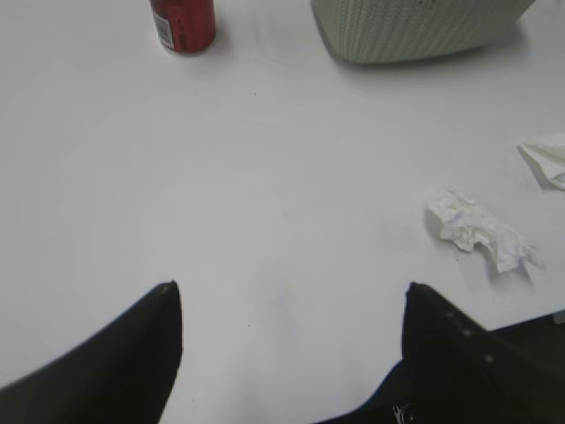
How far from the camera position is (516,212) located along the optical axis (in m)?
0.368

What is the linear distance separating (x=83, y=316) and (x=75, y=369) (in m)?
0.275

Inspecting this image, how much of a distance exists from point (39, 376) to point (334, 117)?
0.360m

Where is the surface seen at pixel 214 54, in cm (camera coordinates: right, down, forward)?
(-7.0, -14.6, 43.6)

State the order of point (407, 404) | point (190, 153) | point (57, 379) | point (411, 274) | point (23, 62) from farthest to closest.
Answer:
point (23, 62) → point (190, 153) → point (411, 274) → point (407, 404) → point (57, 379)

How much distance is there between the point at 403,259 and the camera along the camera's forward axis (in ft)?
1.140

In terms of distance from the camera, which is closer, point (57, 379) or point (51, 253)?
point (57, 379)

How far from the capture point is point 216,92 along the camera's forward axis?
0.416m

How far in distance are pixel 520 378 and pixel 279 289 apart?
0.875 ft

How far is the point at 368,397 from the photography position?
0.302 m

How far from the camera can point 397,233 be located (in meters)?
0.357

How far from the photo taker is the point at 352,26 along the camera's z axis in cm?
36.6

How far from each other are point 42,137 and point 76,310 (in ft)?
0.538

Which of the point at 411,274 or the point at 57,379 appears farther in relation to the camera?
the point at 411,274

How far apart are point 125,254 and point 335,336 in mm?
174

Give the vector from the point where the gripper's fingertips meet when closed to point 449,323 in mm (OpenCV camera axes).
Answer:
(33, -6, -26)

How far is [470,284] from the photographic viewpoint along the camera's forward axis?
34.0cm

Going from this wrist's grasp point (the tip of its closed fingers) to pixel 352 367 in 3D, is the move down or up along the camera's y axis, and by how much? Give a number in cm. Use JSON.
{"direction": "down", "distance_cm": 8.7}

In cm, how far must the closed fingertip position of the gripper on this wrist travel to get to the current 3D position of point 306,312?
21.4

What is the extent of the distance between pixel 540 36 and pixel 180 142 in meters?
0.388

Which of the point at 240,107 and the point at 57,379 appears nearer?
the point at 57,379

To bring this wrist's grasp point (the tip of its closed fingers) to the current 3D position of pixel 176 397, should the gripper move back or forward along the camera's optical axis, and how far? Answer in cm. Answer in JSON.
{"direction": "forward", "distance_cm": 17.9}

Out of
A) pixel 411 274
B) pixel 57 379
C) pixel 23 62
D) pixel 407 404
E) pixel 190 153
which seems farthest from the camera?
pixel 23 62

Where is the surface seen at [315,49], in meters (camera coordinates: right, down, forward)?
(0.031, -0.154, 0.443)

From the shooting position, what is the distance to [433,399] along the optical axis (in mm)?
100

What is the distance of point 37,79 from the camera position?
0.417 m

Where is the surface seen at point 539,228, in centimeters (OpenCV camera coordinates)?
(21.1, 2.3, 36.3)
